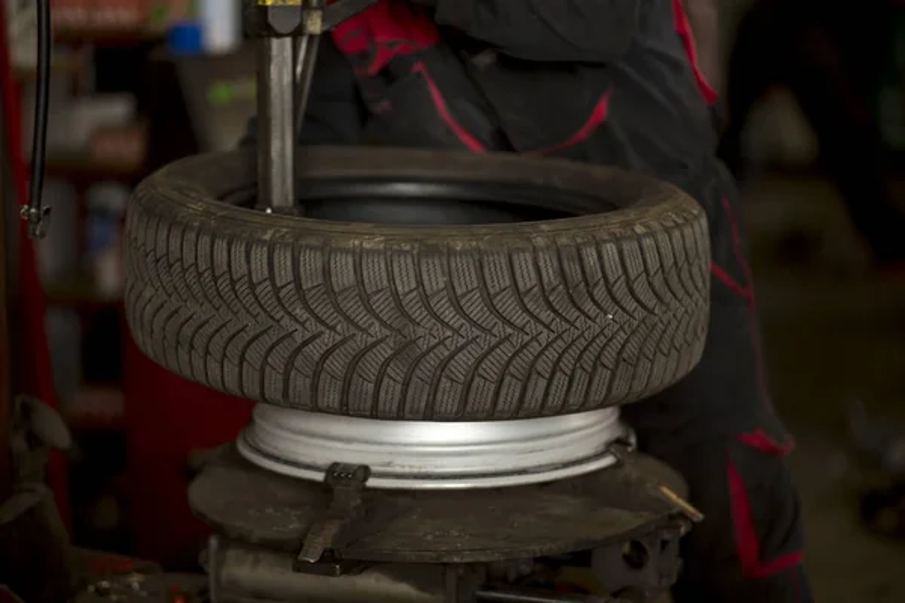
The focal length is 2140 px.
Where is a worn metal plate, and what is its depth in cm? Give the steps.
Position in the image: (442, 514)
Endpoints: (198, 514), (673, 514)
Size in the image = 673 - 198 = 475 px
Actual size ~ 50.9 cm
Depth = focal length * actual size / size in the image = 2140 * 50.9 / 475 = 229.3 cm
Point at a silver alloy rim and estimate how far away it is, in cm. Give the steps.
Position in the image: (432, 446)
Endpoints: (239, 443), (628, 434)
Size in the image = sqrt((628 - 239)**2 + (443 - 434)**2) = 389 px
Actual size ~ 42.3 cm
Depth = focal length * actual size / size in the image = 2140 * 42.3 / 389 = 232.7 cm
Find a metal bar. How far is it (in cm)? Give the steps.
Position in the image: (275, 124)
Endpoints: (275, 38), (276, 208)
Size in the image = sqrt((276 - 275)**2 + (208 - 38)**2) = 170 px
Actual size ~ 19.4 cm
Depth = focal length * actual size / size in the image = 2140 * 19.4 / 170 = 244.2 cm
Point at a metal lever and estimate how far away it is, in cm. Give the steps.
Position in the image: (337, 511)
Endpoints: (311, 563), (359, 465)
Size in the image = sqrt((359 - 311)**2 + (563 - 465)**2) = 109 px
Actual size ~ 11.4 cm
Depth = focal length * actual size / size in the image = 2140 * 11.4 / 109 = 223.8 cm
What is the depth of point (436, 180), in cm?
265.0
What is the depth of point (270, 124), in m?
2.433
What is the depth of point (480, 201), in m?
2.657
